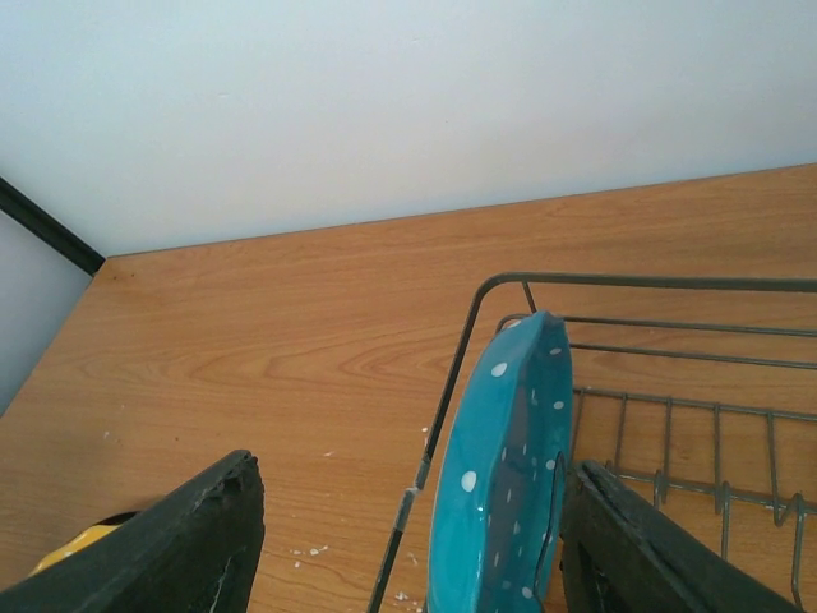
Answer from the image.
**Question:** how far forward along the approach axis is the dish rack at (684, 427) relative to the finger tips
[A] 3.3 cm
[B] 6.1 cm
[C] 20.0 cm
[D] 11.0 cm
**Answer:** C

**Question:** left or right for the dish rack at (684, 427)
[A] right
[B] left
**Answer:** A

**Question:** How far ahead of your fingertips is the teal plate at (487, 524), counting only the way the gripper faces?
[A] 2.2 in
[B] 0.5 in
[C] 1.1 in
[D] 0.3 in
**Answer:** A

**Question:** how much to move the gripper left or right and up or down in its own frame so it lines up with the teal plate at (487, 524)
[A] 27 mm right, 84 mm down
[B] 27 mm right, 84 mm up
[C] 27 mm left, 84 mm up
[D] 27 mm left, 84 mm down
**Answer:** A

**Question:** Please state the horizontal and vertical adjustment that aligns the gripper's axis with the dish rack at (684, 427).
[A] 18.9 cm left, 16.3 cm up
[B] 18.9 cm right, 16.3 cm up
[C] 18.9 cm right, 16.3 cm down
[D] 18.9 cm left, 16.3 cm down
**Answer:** C

